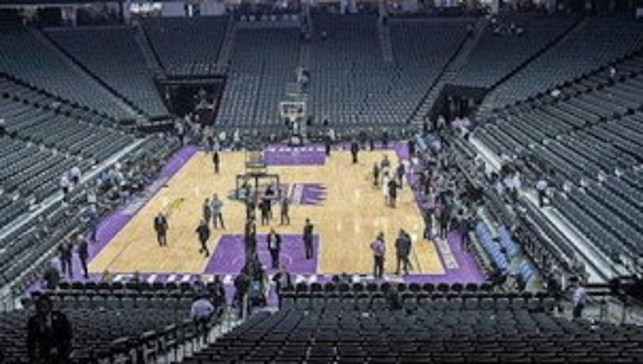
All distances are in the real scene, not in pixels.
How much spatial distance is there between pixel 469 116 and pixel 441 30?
10.9 meters

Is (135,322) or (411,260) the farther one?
(411,260)

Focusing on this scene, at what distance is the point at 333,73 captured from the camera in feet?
158

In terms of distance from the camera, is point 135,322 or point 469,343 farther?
point 135,322

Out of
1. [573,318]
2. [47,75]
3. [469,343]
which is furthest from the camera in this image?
[47,75]

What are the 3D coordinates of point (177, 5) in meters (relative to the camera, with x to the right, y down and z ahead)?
(-11.68, -14.35, 57.05)

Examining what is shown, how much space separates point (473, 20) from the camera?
52.5m

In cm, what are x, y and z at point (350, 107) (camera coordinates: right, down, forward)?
(176, -470, 4496)

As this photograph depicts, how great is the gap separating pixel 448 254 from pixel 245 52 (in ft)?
99.6

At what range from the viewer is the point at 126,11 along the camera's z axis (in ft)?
178

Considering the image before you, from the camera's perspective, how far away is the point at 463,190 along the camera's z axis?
2853 cm

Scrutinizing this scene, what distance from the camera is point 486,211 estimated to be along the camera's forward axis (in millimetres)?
26634

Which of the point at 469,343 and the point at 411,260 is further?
the point at 411,260

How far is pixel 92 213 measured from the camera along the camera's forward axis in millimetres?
25151

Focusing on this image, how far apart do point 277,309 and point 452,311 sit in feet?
14.8

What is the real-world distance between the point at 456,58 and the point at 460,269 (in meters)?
28.8

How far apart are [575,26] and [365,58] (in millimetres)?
13699

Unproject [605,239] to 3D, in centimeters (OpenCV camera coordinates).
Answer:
(793, 157, 2077)

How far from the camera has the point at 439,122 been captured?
140ft

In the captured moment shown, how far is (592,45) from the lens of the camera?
139ft

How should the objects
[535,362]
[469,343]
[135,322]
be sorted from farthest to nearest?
[135,322] > [469,343] > [535,362]

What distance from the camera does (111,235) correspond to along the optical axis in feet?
86.1

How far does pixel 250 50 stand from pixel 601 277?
36054 mm
